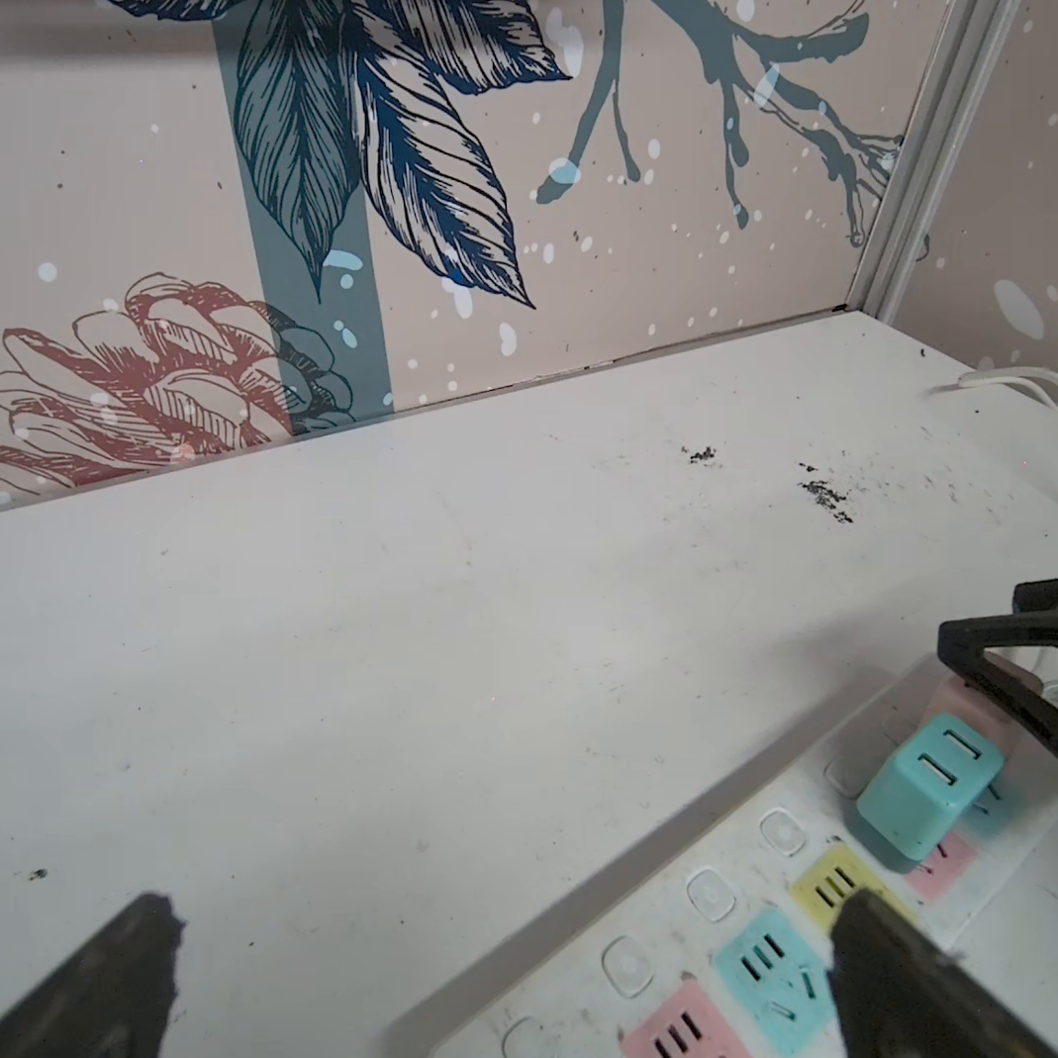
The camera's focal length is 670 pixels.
> With pixel x growing to the right, is the x of the white power strip at column 528, row 1053 minus the x of the plug at column 930, row 781 negative or positive?
Negative.
> If the column index for the white power strip at column 528, row 1053 were accidentally copied from the plug at column 930, row 781, would it be too small or too large, with columns numbered left to right?
Too large.
> Sweeping a ruler's edge top-to-bottom across the picture, which object does it meet first, the white power strip at column 528, row 1053 or the plug at column 930, row 781?
The plug.
